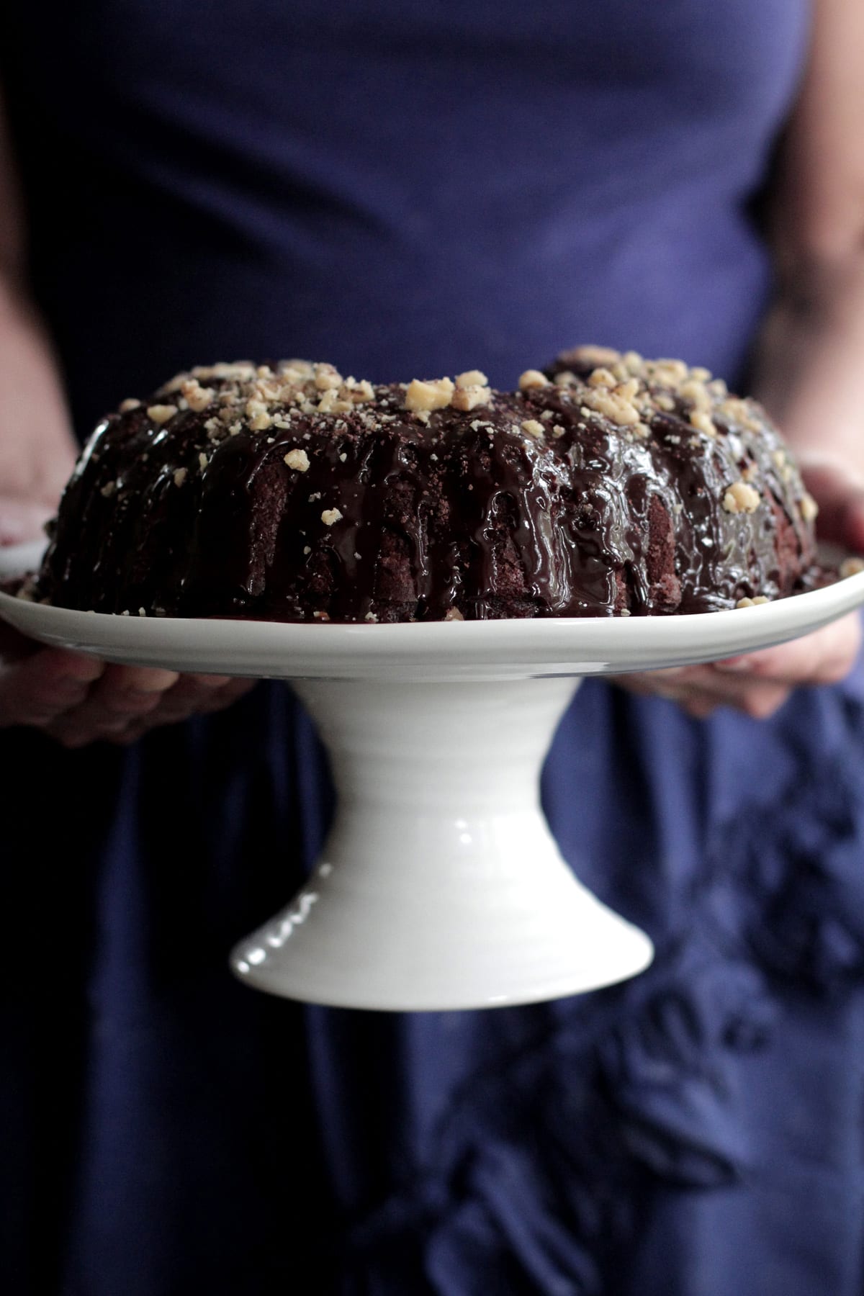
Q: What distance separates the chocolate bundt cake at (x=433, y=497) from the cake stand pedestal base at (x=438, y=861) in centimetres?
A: 13.4 cm
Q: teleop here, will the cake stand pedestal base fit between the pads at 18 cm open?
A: Yes
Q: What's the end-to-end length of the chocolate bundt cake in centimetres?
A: 22.4 cm
